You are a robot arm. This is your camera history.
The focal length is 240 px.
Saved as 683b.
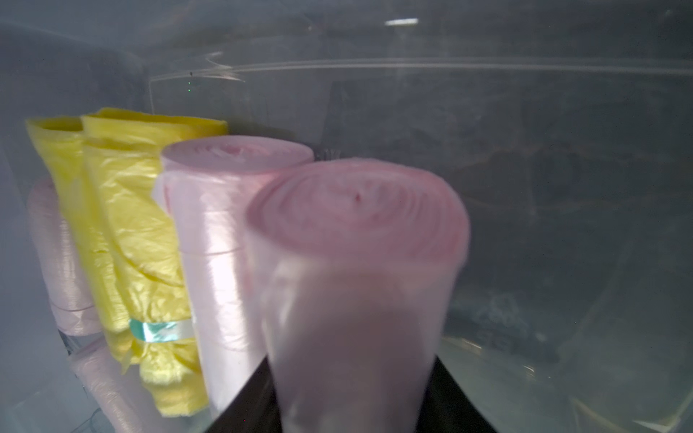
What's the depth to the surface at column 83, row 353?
It's about 9.1 inches away.
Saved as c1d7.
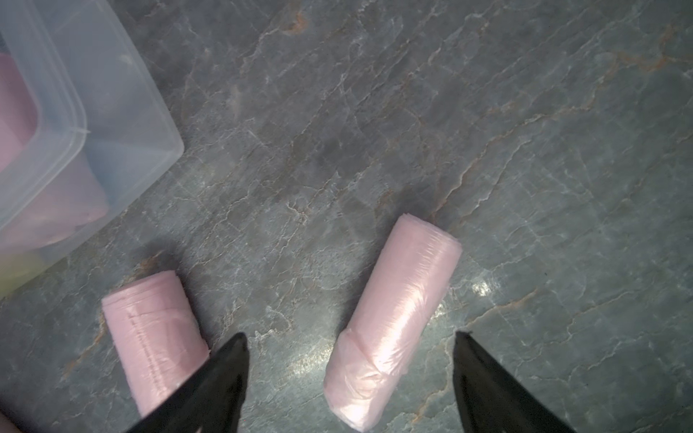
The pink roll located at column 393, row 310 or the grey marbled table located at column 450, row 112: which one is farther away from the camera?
The grey marbled table is more distant.
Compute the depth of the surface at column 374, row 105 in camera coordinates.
Close to 7.5 inches.
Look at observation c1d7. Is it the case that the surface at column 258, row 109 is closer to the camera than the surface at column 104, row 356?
yes
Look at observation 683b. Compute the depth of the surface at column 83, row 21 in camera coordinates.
Depth: 5.9 inches.
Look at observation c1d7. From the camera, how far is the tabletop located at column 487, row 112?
The tabletop located at column 487, row 112 sits about 7.2 inches away.
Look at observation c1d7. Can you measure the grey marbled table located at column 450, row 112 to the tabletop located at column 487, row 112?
approx 1.0 inches
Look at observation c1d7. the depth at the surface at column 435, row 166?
That's 7.4 inches.
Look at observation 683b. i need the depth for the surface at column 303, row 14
Around 3.4 inches.
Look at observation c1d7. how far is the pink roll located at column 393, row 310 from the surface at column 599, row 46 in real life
Approximately 8.8 inches.
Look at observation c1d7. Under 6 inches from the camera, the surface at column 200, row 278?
no
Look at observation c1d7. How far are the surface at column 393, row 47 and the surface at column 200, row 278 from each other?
Close to 9.6 inches.
